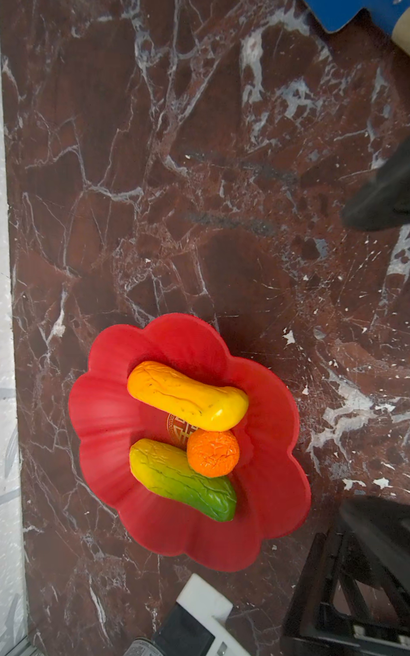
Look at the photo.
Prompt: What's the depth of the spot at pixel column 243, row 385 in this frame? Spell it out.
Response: Twenty-six centimetres.

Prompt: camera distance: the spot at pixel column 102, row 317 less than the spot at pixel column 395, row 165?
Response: No.

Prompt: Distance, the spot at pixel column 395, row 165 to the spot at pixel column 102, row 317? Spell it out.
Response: Thirty-three centimetres.

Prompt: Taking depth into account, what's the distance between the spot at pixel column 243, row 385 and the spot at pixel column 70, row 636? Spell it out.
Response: Sixty centimetres.

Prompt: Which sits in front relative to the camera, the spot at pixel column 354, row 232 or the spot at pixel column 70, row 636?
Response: The spot at pixel column 354, row 232.

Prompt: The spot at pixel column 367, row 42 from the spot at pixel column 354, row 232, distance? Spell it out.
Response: Thirteen centimetres.

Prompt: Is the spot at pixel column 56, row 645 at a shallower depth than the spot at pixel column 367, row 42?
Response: No.

